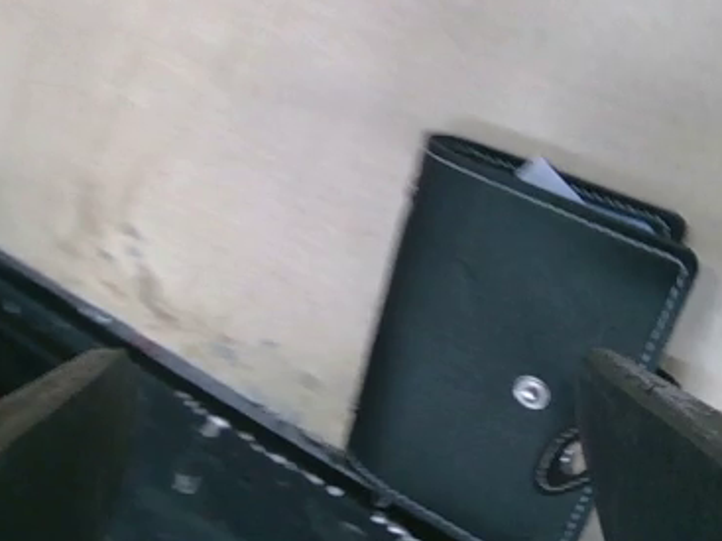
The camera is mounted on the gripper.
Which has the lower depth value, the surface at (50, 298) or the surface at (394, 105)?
The surface at (394, 105).
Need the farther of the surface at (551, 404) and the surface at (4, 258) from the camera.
The surface at (4, 258).
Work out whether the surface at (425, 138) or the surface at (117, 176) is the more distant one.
The surface at (117, 176).
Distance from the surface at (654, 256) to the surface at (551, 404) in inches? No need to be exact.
Around 2 inches.
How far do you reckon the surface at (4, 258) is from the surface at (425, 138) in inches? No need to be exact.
Around 8 inches.
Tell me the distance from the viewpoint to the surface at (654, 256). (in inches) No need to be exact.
Around 8 inches.
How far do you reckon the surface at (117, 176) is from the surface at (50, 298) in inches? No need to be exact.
Around 3 inches.
